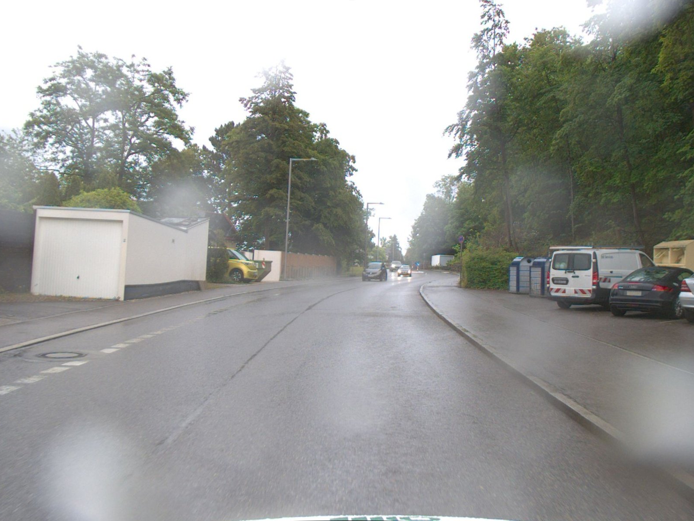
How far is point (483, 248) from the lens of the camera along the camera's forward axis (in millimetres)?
43578

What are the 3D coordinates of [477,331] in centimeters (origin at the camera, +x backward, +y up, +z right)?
(-1444, -139, 269)

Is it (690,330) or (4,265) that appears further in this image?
(4,265)

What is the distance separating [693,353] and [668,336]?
2.52 meters

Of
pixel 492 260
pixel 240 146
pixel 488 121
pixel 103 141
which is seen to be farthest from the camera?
pixel 240 146

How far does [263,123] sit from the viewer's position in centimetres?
6214

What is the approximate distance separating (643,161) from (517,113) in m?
10.1

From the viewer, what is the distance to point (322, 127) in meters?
68.8

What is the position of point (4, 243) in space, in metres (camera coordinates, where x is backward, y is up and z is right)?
(-19.54, 0.44, -9.54)

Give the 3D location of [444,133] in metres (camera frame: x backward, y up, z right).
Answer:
(-45.58, 7.84, 6.34)

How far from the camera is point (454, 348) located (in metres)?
12.3

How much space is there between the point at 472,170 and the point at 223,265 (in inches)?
646

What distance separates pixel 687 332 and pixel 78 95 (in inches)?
1727

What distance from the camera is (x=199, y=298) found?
78.3ft

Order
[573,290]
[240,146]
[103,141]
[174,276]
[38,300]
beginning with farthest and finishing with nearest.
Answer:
1. [240,146]
2. [103,141]
3. [174,276]
4. [573,290]
5. [38,300]

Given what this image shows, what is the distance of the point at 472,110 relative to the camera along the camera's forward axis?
151 feet

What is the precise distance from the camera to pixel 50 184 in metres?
43.9

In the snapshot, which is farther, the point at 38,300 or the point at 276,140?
the point at 276,140

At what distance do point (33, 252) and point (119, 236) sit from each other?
8.54 ft

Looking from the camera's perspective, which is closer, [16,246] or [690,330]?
[690,330]

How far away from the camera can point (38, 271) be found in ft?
69.6

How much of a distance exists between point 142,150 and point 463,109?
2173 centimetres

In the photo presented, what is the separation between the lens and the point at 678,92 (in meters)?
28.3
